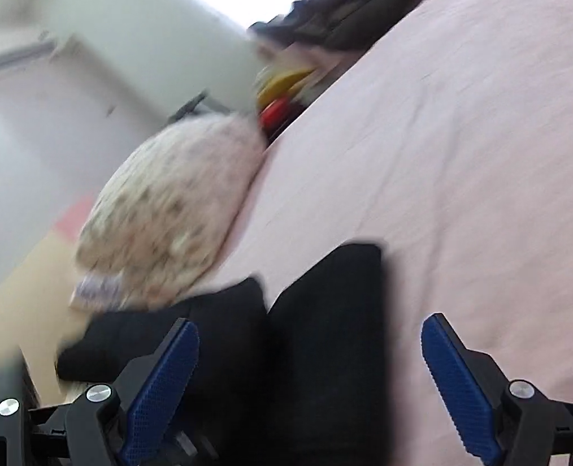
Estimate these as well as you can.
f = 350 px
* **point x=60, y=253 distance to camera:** 52.7 inches.
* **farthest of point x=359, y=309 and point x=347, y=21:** Point x=347, y=21.
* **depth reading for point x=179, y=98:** 98.3 inches.
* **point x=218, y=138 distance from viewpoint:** 42.1 inches.
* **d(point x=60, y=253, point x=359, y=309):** 60.6 inches.
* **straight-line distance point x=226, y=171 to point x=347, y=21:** 37.9 inches.
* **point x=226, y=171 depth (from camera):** 38.6 inches.
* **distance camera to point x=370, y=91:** 27.0 inches.
